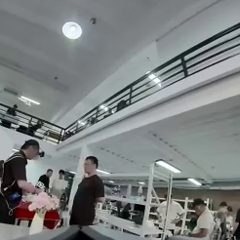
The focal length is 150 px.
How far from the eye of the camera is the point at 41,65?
6.202m

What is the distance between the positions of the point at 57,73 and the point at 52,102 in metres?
2.424

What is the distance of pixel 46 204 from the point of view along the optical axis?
2.181 feet

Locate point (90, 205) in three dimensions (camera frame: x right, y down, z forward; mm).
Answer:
(-387, 1226, 1854)

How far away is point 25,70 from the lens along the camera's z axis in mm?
6383

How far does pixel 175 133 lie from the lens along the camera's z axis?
10.864 ft

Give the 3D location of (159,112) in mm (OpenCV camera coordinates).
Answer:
(641, -127, 2497)

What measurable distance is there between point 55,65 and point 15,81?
2753 mm

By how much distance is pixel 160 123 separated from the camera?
2.527 metres

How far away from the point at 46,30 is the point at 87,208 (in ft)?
19.794

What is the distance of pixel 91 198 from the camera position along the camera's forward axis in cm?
189.8

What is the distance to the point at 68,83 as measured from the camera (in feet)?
23.759

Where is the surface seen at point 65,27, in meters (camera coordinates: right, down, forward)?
(-1.314, -2.603, 3.721)

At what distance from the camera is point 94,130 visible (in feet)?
12.251

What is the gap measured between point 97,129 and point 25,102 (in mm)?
7282

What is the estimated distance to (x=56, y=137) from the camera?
6235 millimetres
